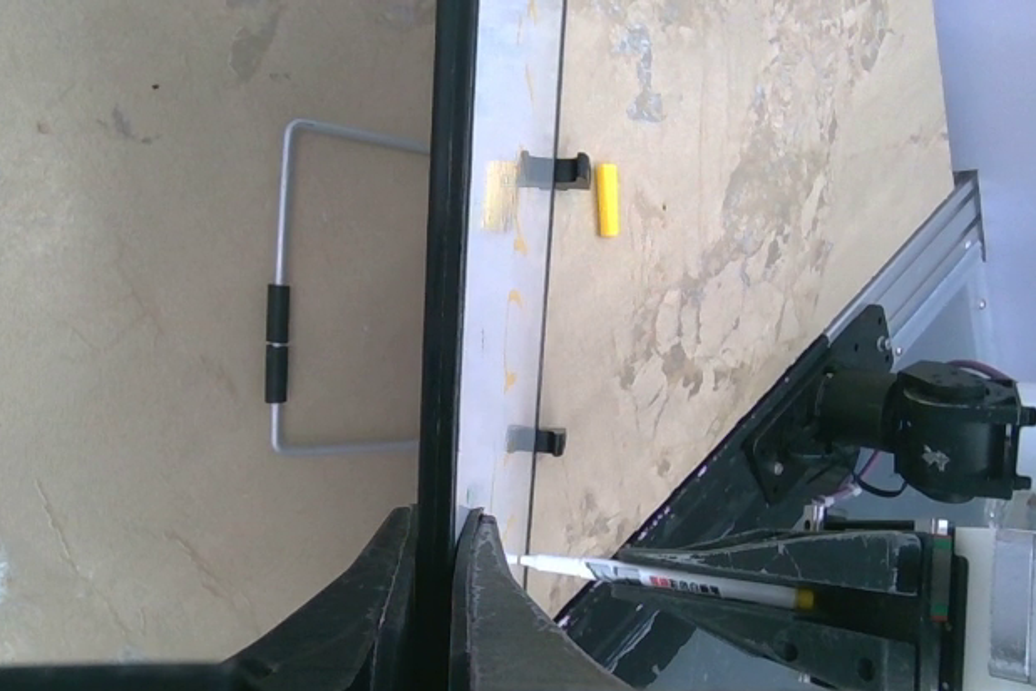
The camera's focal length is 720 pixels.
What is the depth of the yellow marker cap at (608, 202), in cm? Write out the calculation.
True size ≈ 4.3 cm
Edges: (605, 164), (611, 237)
Apparent size = sqrt((611 - 605)^2 + (237 - 164)^2) = 73 px
Depth = focal length * true size / apparent size = 720 * 4.3 / 73 = 42.4 cm
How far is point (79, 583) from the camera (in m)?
0.30
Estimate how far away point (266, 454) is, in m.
0.34
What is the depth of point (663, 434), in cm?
50.7
